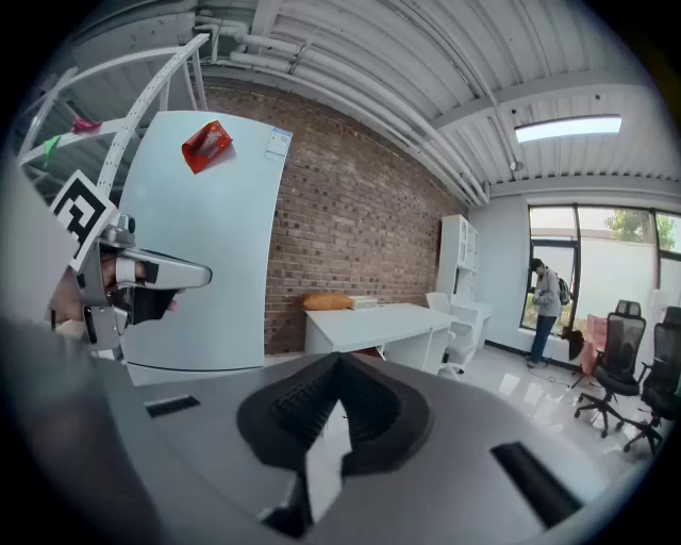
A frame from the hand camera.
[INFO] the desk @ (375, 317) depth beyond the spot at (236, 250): 648mm
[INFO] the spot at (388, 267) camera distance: 1566mm
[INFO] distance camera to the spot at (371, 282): 1474mm
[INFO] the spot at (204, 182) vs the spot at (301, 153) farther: the spot at (301, 153)
